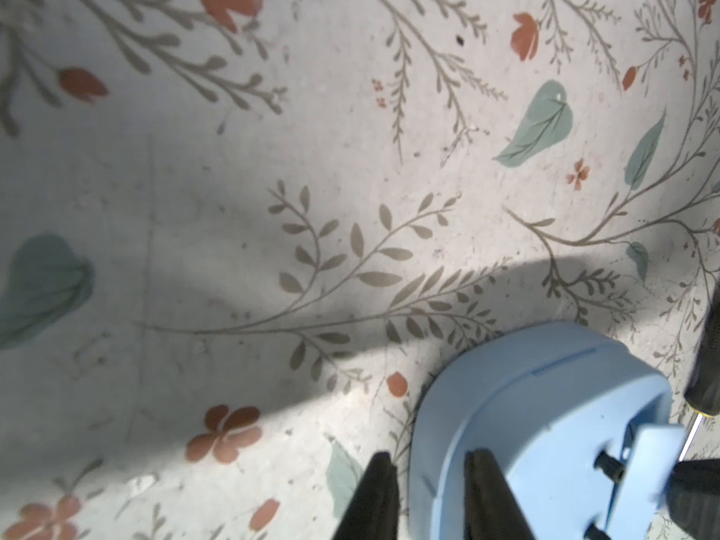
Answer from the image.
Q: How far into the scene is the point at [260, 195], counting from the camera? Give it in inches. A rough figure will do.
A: 4 in
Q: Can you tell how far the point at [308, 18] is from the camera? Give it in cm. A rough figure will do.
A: 8 cm
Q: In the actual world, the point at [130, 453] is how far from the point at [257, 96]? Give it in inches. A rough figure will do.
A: 3 in
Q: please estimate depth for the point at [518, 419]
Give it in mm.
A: 100 mm
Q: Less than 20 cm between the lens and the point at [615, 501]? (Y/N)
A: Y
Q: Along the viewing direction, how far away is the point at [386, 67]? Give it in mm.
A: 91 mm
